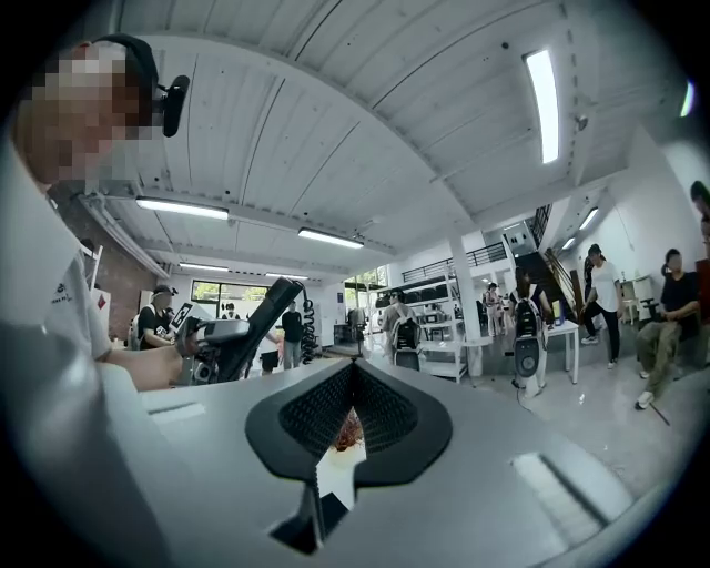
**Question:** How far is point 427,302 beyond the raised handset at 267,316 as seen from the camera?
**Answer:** 2.67 m farther.

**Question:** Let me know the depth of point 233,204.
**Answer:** 1.99 m from the camera.

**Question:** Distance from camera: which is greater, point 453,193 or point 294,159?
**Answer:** point 453,193

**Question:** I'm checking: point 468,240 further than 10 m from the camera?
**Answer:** No

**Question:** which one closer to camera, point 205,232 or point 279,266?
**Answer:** Closer: point 205,232

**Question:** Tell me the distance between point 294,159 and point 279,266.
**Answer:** Close to 3.17 m.

